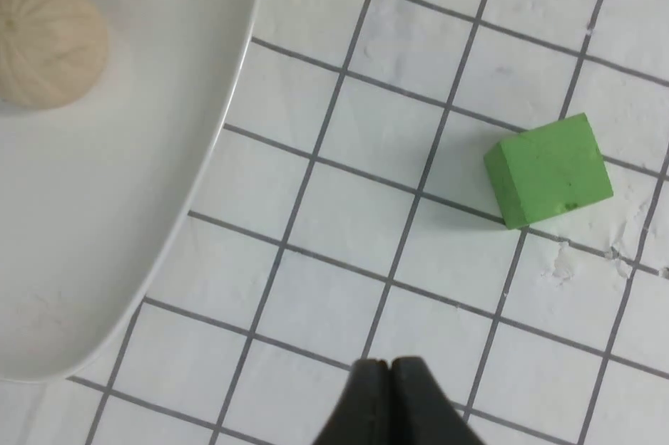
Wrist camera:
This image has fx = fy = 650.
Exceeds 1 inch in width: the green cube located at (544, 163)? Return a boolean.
True
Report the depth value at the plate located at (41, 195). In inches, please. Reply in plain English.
The camera sees the plate located at (41, 195) at a depth of 10.6 inches.
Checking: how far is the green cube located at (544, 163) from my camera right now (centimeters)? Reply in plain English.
From the lens, the green cube located at (544, 163) is about 24.8 centimeters away.
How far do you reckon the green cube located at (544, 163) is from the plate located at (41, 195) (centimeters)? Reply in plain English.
From the green cube located at (544, 163) to the plate located at (41, 195) it is 20.5 centimeters.
